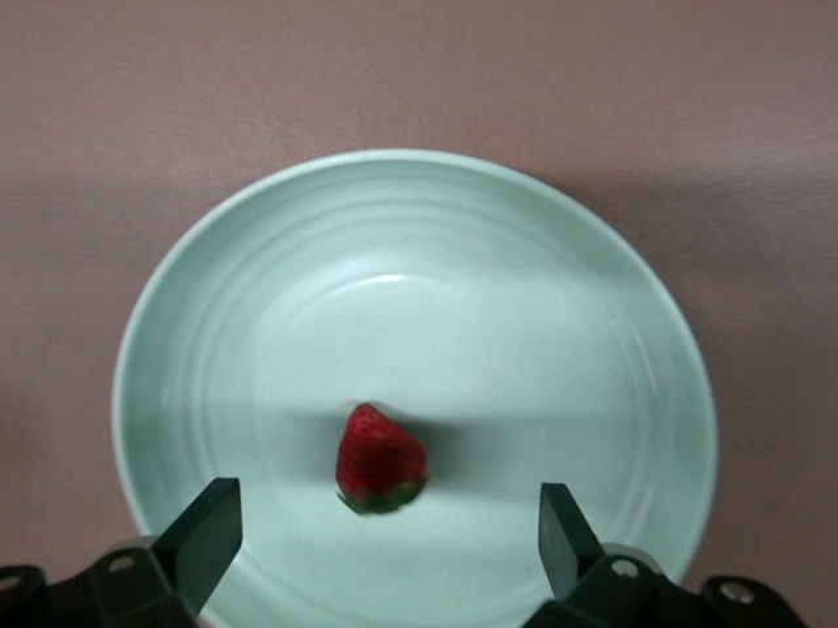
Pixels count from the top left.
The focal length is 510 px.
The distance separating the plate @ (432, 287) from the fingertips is eight centimetres.
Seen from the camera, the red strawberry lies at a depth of seventeen centimetres.
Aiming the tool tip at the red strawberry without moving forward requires zero centimetres to the left and one centimetre up.
